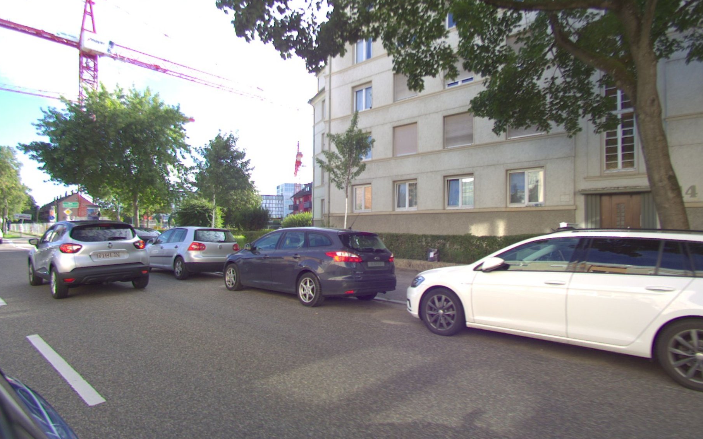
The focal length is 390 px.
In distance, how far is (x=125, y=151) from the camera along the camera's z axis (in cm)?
2576

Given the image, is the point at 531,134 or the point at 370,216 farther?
the point at 370,216

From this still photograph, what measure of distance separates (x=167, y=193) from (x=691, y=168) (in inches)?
1122

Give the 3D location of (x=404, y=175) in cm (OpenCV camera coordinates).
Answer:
(294, -233, 2128)

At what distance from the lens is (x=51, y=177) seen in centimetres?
2422

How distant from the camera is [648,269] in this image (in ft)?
12.5

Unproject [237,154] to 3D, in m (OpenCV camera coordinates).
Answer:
(-5.63, -3.11, 19.03)

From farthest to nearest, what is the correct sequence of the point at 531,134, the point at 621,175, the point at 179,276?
the point at 531,134
the point at 621,175
the point at 179,276

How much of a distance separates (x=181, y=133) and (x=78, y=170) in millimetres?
6413

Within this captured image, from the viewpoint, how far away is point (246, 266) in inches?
331

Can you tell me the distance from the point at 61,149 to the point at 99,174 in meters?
2.46

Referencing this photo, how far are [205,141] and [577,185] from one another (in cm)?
1758

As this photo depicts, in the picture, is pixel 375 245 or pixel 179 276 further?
pixel 179 276

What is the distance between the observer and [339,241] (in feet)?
22.7

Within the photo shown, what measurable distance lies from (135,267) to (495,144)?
1569 centimetres

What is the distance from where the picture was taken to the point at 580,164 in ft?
51.6

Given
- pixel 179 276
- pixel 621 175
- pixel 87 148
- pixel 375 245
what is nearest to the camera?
pixel 375 245

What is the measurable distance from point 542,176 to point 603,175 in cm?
242

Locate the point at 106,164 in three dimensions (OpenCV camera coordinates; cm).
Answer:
(-1597, -348, 2507)

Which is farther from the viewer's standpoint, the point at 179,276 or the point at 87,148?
the point at 87,148

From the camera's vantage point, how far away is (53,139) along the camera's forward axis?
887 inches

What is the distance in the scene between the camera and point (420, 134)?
2065 cm

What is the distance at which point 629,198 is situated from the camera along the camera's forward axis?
1504 cm
